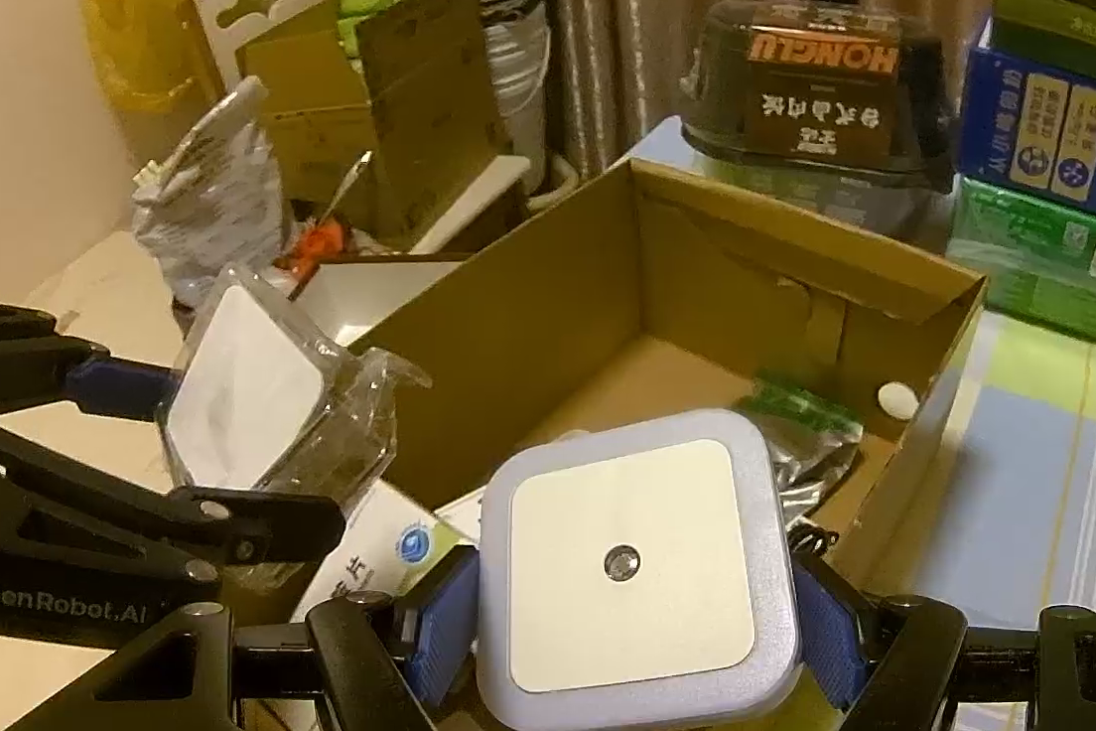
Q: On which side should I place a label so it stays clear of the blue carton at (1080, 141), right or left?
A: Left.
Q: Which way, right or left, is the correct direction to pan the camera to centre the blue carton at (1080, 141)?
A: Right.
